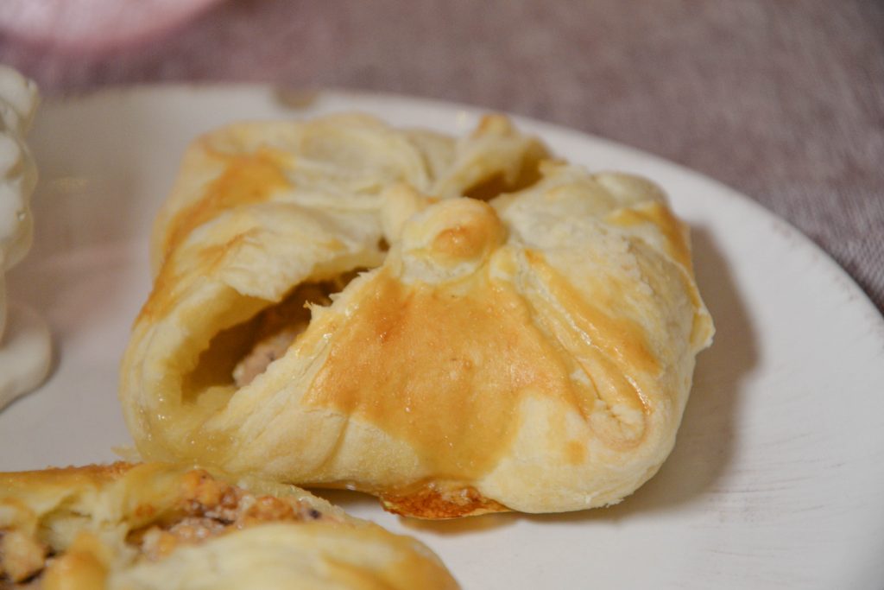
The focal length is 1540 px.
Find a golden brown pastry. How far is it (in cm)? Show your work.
Position in the image: (413, 319)
Endpoints: (152, 292), (704, 345)
Size in the image = √((704 − 152)² + (345 − 292)²) = 555 px
Physical size ≈ 9.3 cm
Distance = focal length × physical size ÷ size in the image = 1540 × 9.3 ÷ 555 = 25.8 cm
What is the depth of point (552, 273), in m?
0.258
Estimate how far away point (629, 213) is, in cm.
27.4
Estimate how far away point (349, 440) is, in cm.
25.2
